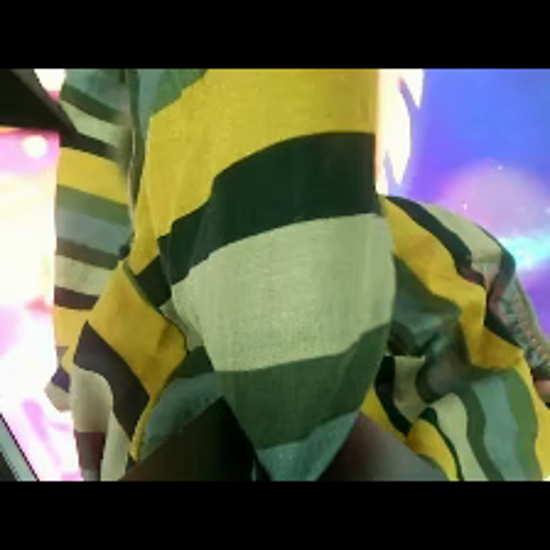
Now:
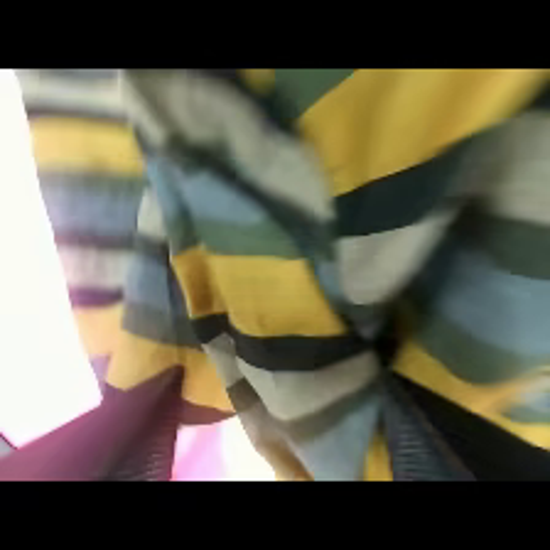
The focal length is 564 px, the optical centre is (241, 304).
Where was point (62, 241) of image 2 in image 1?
[60, 253]
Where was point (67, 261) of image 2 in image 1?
[60, 269]
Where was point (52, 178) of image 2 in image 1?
[66, 202]
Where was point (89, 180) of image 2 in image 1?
[93, 210]
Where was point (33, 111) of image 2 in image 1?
[64, 147]
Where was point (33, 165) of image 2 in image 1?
[54, 189]
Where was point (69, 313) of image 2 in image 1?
[52, 309]
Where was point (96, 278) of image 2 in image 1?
[79, 288]
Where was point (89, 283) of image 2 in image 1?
[72, 290]
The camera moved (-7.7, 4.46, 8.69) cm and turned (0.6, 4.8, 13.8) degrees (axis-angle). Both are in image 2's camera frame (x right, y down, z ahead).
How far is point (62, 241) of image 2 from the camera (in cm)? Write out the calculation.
In image 1: (60, 253)
Lens distortion: small
Without the rotation = (60, 253) rotated by (-0.6, -4.8, -13.8) degrees = (0, 309)
Shift in y = 309 - 241 = 68 px
Pixels from centre = 309 - 304 = 5 px
Depth = (focal length * move down - pixels from centre * move ahead) / shift = (564 * 4.46 - 5 * 8.69) / 68 = (2515.44 - 43.45) / 68 = 2471.99 / 68 = 36.4 cm
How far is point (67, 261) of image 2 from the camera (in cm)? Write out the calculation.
In image 1: (60, 269)
Lens distortion: small
Without the rotation = (60, 269) rotated by (-0.6, -4.8, -13.8) degrees = (4, 325)
Shift in y = 325 - 261 = 64 px
Pixels from centre = 325 - 304 = 21 px
Depth = (focal length * move down - pixels from centre * move ahead) / shift = (564 * 4.46 - 21 * 8.69) / 64 = (2515.44 - 182.49) / 64 = 2332.95 / 64 = 36.5 cm
